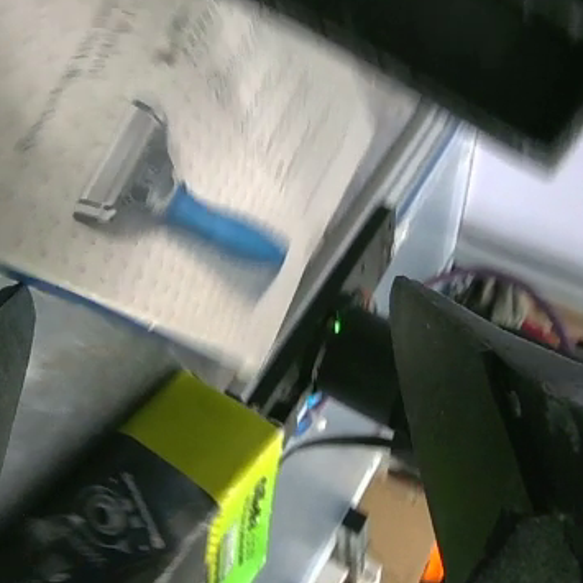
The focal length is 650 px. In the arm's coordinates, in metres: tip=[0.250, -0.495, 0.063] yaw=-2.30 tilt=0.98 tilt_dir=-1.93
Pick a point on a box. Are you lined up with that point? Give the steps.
Box: at (161, 516)
Where the gripper would land if it went straight down: (140, 262)
Error right in the picture ~ -0.002 m
Error up in the picture ~ -0.105 m
Picture right, in the arm's axes = (cos(yaw), sin(yaw)) = (cos(-2.30), sin(-2.30)) = (-0.666, -0.746)
Picture up, in the arm's axes = (-sin(yaw), cos(yaw)) = (0.746, -0.666)
Move = error right * picture right + error up * picture up = -0.002 * (-0.666, -0.746) + (-0.105) * (0.746, -0.666) = (-0.077, 0.071) m
New position = tip + move = (0.250, -0.495) + (-0.077, 0.071) = (0.173, -0.424) m
Length of the move = sqrt((-0.077)**2 + 0.071**2) = 0.105 m
Lined up (within 0.02 m)? 0.105 >= 0.02, so no
